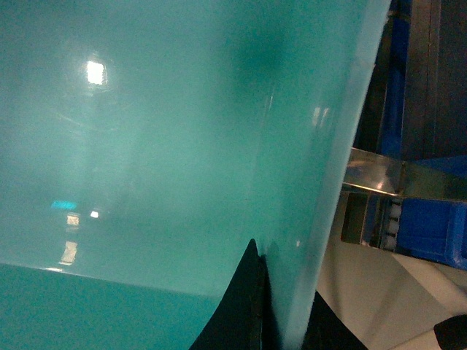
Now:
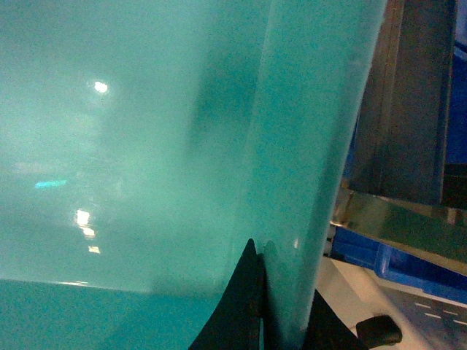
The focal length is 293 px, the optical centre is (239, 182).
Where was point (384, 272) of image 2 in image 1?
[457, 261]
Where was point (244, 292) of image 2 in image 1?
on the gripper
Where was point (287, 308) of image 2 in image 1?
on the gripper
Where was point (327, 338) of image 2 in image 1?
on the gripper
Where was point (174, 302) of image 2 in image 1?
hidden
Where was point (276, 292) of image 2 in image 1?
on the gripper
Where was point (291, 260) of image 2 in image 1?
on the gripper
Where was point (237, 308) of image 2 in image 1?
on the gripper
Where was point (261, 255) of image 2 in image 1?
on the gripper
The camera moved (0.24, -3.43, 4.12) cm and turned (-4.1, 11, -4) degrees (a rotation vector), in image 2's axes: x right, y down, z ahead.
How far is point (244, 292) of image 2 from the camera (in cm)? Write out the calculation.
Same point in image 1: it moves with the camera, so can't triangulate
Estimated depth ≈ 7.3 cm
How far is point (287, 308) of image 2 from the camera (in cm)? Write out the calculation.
Same point in image 1: it moves with the camera, so can't triangulate
Estimated depth ≈ 7.0 cm
